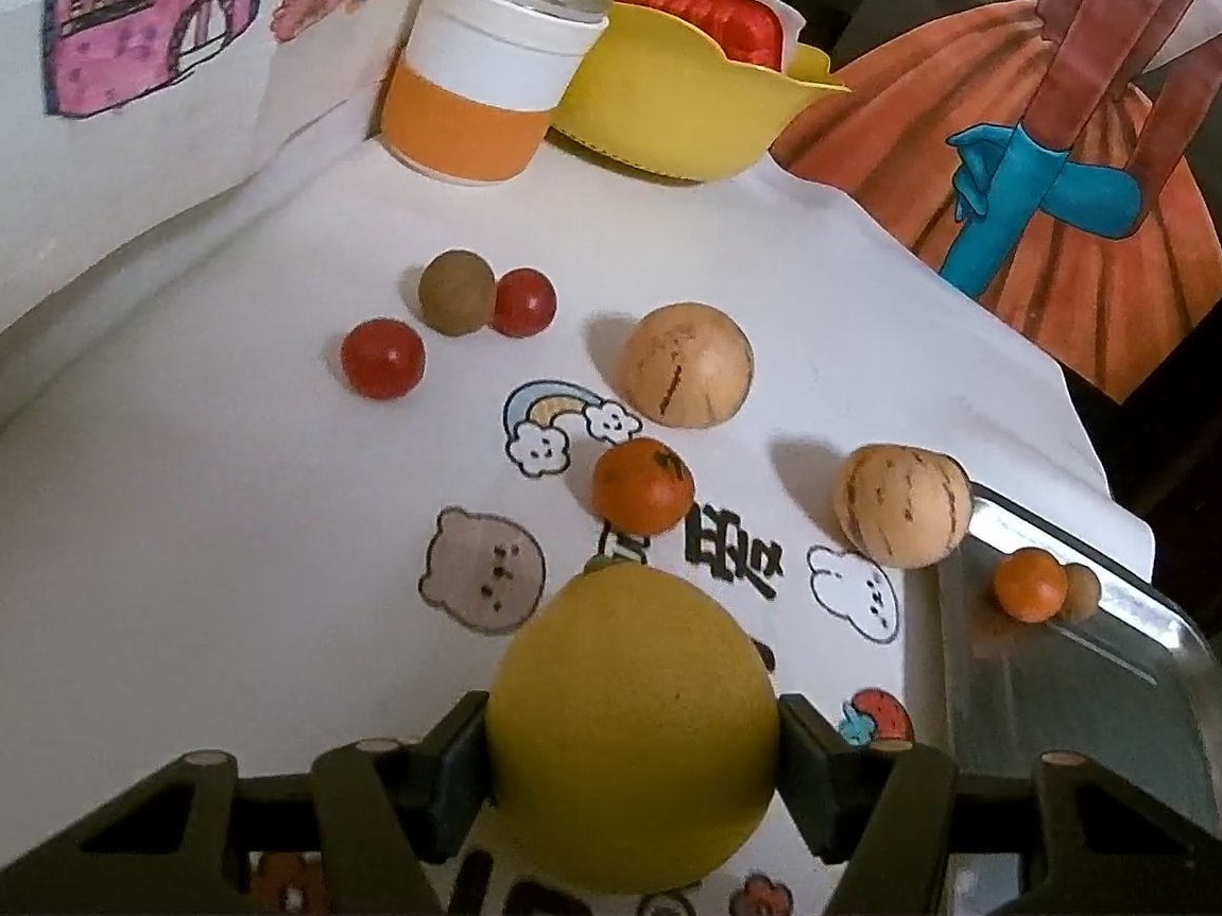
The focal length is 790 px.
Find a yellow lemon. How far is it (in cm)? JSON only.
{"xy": [633, 728], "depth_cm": 11.8}
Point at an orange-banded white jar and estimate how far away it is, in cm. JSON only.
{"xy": [492, 62], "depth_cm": 28.6}
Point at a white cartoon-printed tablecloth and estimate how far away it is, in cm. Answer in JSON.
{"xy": [222, 463], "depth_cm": 18.4}
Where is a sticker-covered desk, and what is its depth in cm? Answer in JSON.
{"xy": [93, 632], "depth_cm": 14.0}
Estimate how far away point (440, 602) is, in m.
0.190
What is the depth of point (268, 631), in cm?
16.3
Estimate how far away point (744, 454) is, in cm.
28.9
